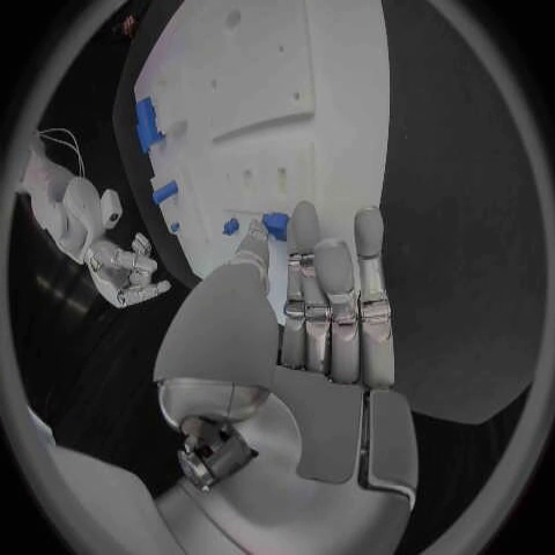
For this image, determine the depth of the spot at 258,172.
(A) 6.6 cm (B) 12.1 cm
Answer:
B
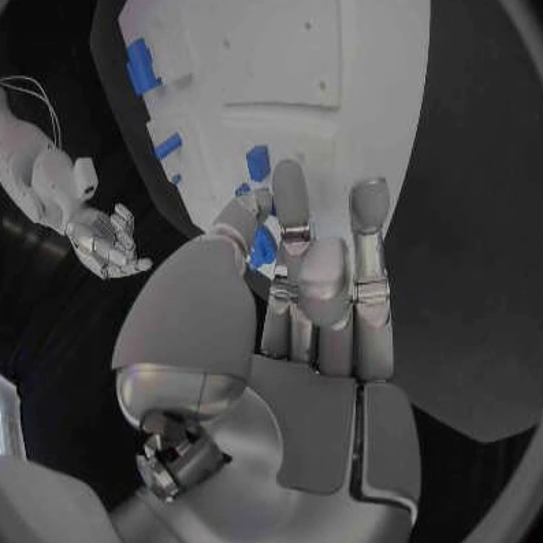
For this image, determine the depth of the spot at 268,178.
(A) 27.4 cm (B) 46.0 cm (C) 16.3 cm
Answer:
C
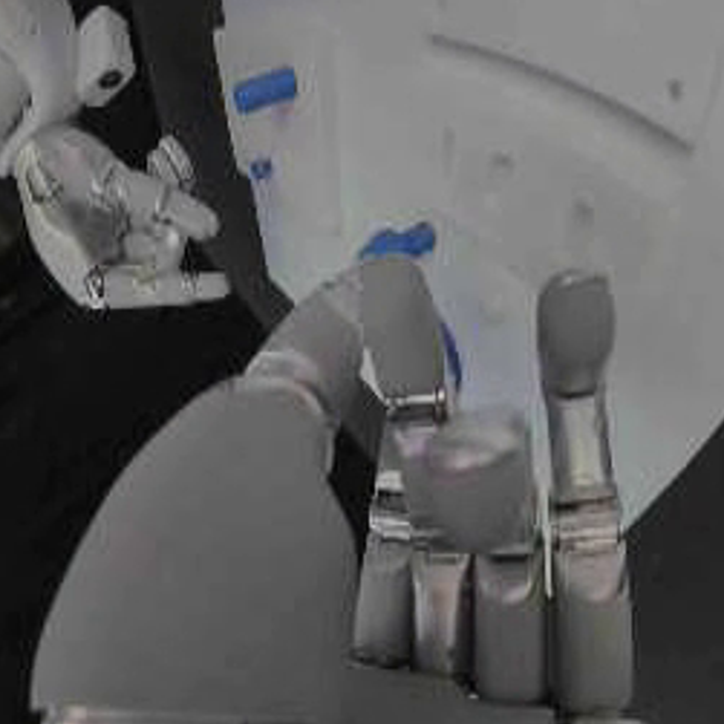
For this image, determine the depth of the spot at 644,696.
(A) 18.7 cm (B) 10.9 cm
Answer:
A
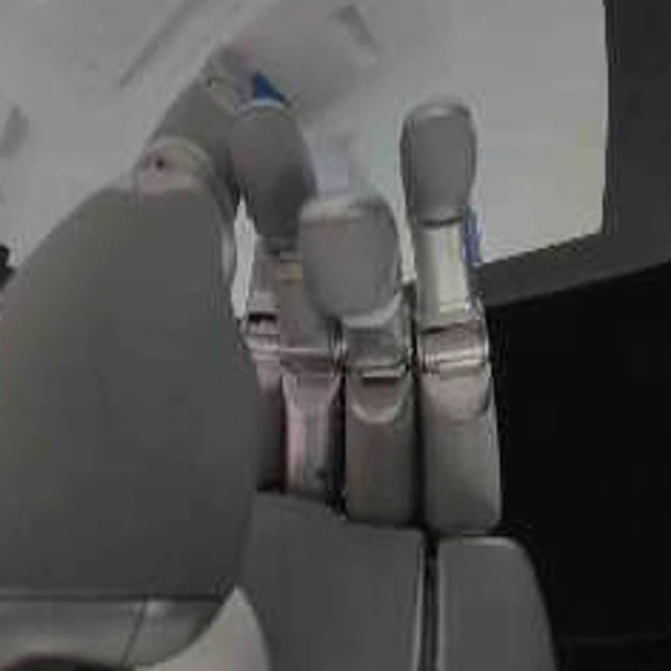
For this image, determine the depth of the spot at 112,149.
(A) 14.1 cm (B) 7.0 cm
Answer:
A
